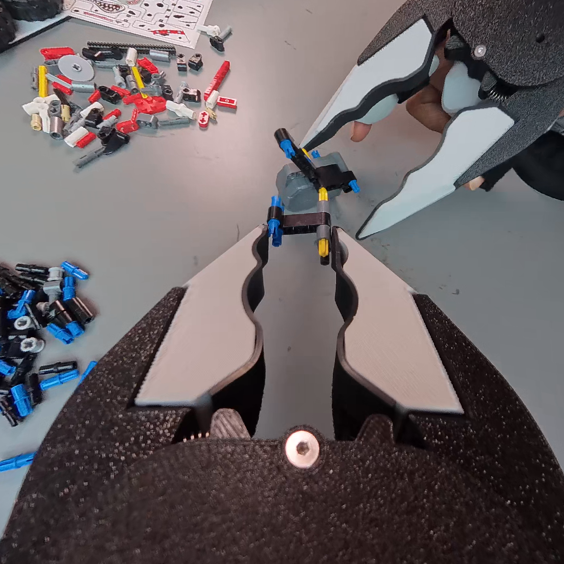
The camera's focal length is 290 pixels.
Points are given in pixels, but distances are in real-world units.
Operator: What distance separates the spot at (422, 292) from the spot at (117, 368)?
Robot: about 203 mm
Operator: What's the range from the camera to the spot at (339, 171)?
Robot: about 194 mm
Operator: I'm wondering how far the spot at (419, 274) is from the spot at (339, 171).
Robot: about 100 mm
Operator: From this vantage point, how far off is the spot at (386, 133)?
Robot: about 268 mm
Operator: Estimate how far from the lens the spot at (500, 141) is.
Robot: about 142 mm
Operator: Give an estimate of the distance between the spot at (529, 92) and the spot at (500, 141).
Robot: about 25 mm
